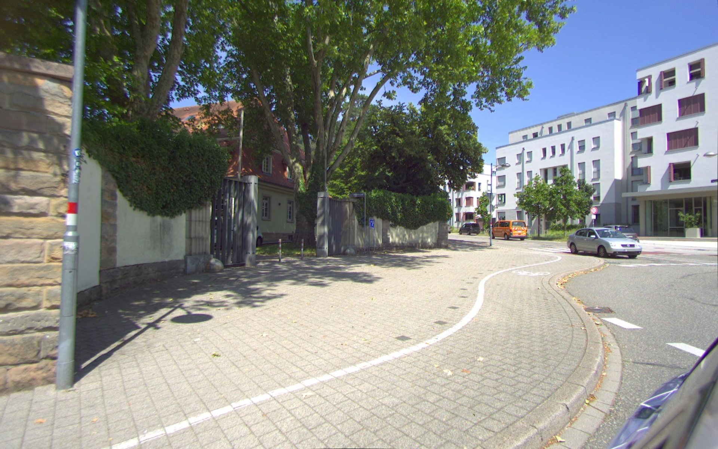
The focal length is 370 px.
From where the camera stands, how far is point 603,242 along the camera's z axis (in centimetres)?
1841

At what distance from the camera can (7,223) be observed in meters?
3.21

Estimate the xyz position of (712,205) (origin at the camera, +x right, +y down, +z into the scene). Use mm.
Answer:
(31260, -1221, 32363)

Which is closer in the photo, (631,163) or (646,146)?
(646,146)

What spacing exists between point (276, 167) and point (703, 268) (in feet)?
93.2

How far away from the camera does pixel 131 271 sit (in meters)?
7.83

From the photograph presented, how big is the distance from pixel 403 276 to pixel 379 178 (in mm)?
16763

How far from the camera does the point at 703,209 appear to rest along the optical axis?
3895 centimetres

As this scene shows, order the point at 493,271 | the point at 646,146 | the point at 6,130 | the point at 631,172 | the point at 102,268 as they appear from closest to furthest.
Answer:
1. the point at 6,130
2. the point at 102,268
3. the point at 493,271
4. the point at 646,146
5. the point at 631,172

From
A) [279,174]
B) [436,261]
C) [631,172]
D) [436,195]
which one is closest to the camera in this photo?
[436,261]

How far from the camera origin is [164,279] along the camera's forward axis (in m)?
8.97

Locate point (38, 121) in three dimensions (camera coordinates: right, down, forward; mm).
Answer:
(-2850, -860, 3352)

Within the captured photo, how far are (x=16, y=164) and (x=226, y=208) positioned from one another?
8.59 metres

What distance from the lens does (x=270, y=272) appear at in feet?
35.0

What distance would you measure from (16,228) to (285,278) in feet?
21.1

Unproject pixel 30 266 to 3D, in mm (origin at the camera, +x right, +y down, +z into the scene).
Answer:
(-2879, 398, 3296)

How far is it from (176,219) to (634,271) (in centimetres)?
1387

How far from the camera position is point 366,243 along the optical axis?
21.2m

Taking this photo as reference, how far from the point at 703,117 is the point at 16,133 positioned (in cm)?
4572

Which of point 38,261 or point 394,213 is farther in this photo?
point 394,213

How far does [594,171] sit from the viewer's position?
1861 inches

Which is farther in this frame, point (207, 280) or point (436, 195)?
point (436, 195)

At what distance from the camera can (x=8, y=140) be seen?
3222 mm
